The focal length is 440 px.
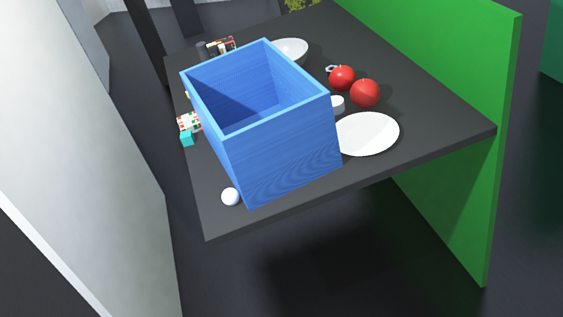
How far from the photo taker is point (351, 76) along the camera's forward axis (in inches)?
51.49

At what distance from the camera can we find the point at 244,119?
1354 mm

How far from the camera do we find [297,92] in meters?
1.150

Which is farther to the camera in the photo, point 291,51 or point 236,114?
point 291,51

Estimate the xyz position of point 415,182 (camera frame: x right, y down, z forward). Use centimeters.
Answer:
(53.2, 9.6, 176.3)

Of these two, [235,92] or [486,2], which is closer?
[486,2]

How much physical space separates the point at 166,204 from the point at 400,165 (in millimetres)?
1455

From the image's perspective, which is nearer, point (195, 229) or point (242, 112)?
point (242, 112)

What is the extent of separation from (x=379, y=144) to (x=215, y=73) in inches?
19.36

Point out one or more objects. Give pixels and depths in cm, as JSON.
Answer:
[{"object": "ball", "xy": [230, 196], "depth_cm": 105.9}, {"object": "cube", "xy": [187, 138], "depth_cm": 130.2}, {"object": "plate", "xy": [366, 133], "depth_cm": 117.4}]

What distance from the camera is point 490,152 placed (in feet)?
3.827

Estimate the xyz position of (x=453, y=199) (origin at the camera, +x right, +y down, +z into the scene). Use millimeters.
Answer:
(577, 135, 1478)

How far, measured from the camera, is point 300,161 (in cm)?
103.8

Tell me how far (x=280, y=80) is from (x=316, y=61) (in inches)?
12.99

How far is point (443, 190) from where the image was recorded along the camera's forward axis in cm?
153.4

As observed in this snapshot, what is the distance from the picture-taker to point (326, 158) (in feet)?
3.509

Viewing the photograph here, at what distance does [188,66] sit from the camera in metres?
1.727

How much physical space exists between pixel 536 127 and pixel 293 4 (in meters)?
1.509
